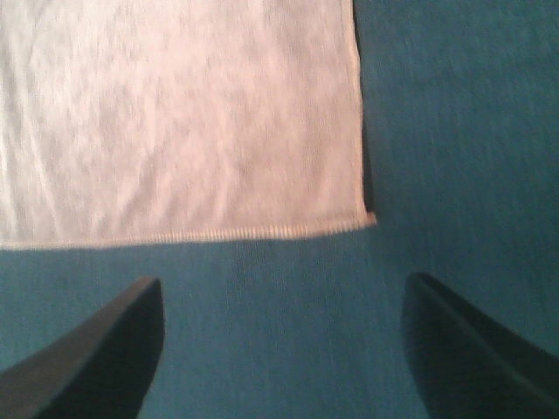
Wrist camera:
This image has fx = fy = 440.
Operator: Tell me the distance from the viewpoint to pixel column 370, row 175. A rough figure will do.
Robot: Pixel column 370, row 175 sits about 22 cm away.
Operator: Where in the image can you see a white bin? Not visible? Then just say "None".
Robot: None
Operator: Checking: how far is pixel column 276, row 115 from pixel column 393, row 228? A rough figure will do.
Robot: Close to 9 cm.
